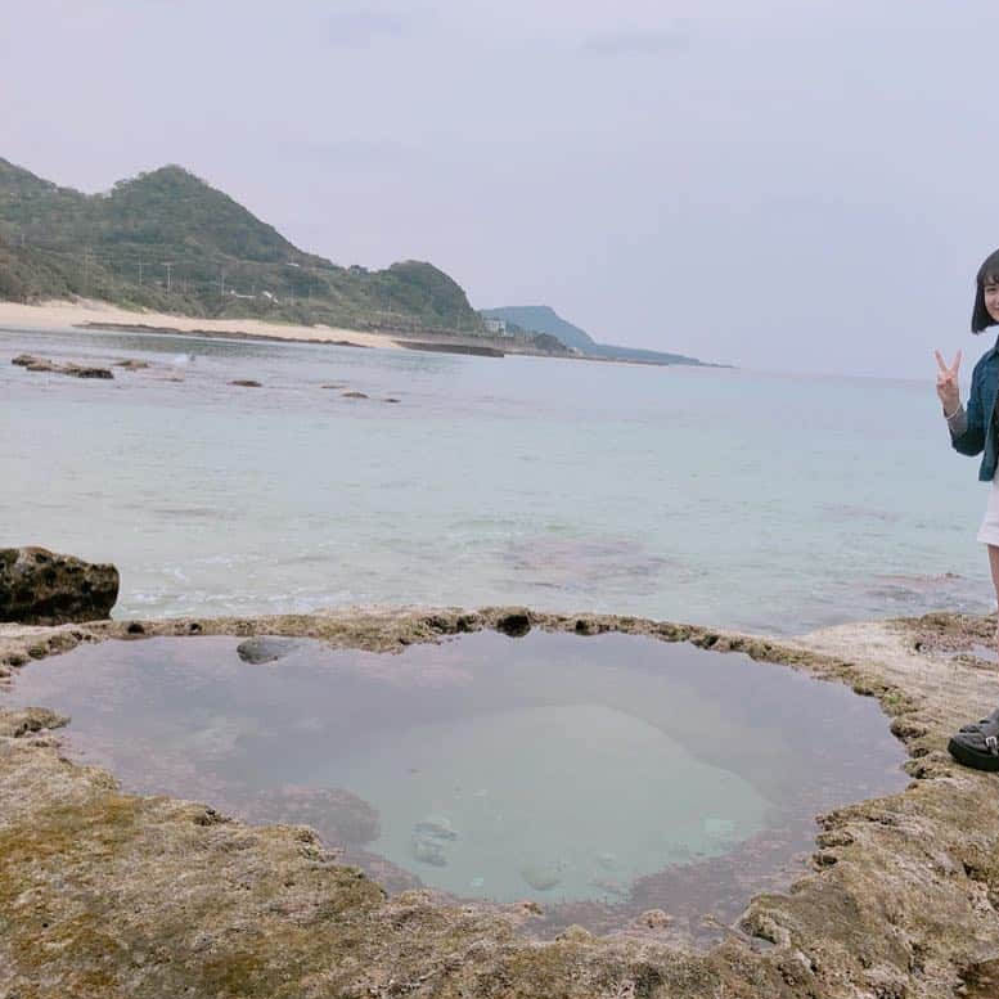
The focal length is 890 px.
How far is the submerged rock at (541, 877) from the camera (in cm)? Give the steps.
Endpoints: (521, 878), (562, 881)
True size ≈ 17.3 cm
Size in the image = √((562 - 521)² + (881 - 878)²) = 41 px
Distance = focal length × true size / size in the image = 890 × 17.3 / 41 = 375.5 cm
